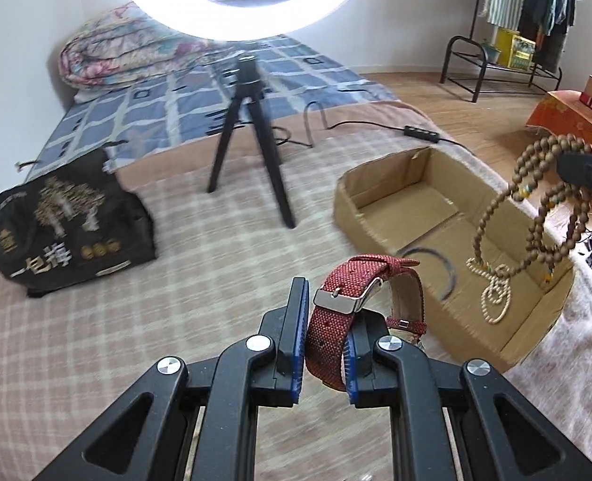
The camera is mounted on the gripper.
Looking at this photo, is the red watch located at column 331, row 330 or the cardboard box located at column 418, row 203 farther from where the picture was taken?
The cardboard box.

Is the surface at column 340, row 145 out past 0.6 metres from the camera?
No.

